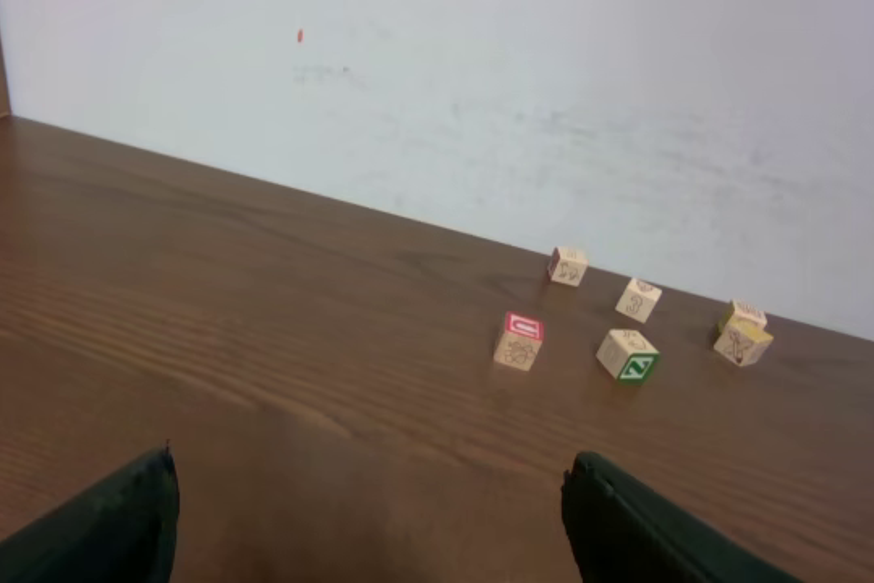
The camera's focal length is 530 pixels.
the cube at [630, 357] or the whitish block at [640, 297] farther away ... the whitish block
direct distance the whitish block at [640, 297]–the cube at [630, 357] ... 12.5 centimeters
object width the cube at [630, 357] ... 4.6 centimeters
